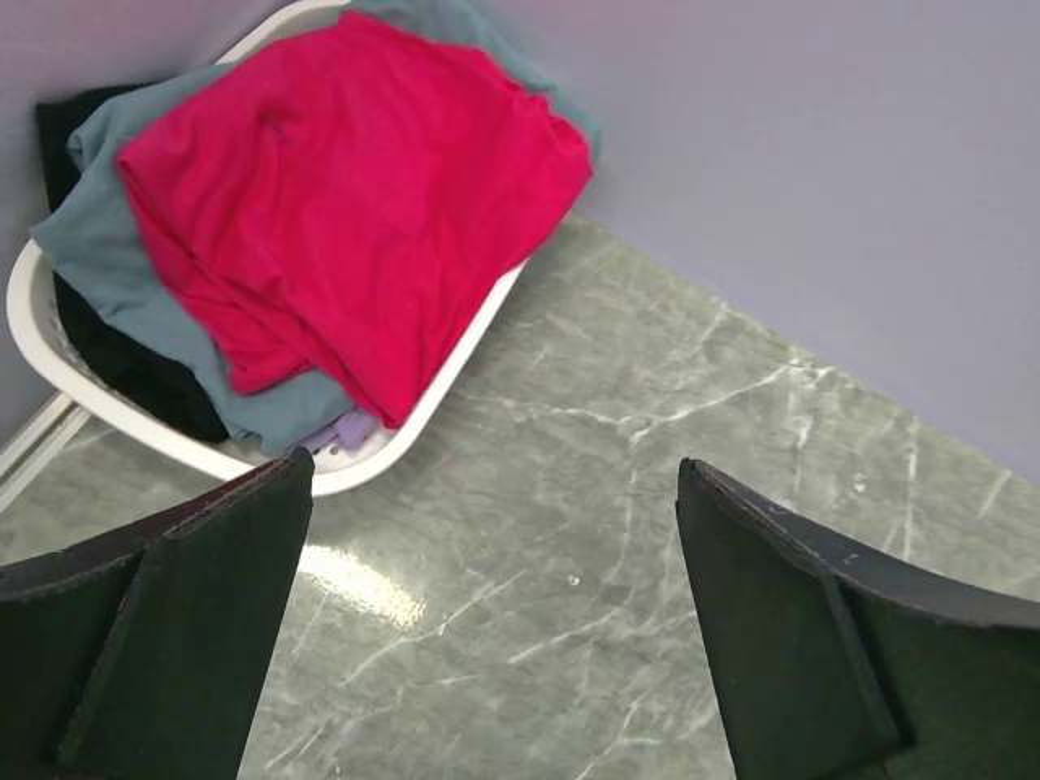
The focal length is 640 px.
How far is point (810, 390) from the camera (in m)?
0.528
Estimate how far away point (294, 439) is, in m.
0.384
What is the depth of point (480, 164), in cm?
41.0
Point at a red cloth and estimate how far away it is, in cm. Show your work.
Pixel: (337, 202)
Edge pixels: (218, 342), (449, 46)
Size in pixels = √((449 − 218)² + (342 − 46)²) = 375 px
Real size ≈ 24.8 cm
Depth = focal length × real size ÷ size in pixels = 640 × 24.8 ÷ 375 = 42.3 cm
